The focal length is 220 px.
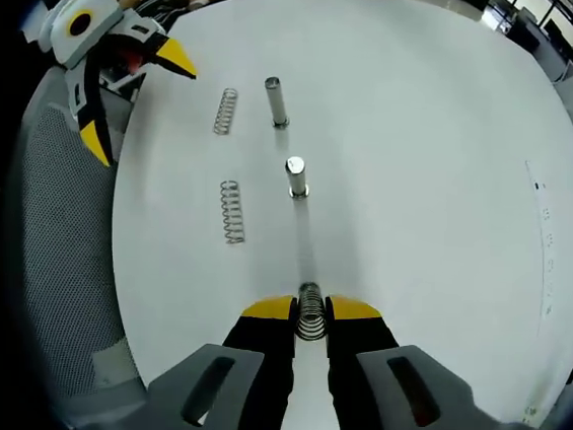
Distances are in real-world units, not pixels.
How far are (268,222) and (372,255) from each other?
0.089 m

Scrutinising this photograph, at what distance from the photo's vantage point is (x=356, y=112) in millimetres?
187

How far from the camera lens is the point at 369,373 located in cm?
4.6

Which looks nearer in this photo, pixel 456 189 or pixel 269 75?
pixel 456 189

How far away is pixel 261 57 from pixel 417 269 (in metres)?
0.290

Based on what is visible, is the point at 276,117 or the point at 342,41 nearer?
the point at 276,117

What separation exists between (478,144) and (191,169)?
321 millimetres

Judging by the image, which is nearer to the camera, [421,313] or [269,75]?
[421,313]

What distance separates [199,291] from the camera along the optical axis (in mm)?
170

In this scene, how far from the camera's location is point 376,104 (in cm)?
18.7

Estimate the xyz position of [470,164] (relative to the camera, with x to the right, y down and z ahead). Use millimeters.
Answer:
(197, -53, 165)

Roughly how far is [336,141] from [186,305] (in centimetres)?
20.3

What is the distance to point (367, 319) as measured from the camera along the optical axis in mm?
80

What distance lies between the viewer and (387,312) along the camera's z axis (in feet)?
0.495

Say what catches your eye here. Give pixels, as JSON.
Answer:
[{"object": "spring", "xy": [312, 326]}]

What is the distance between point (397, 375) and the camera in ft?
0.140

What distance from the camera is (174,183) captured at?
0.192m

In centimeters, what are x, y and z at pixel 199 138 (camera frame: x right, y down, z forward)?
(-9.1, -7.7, 19.9)
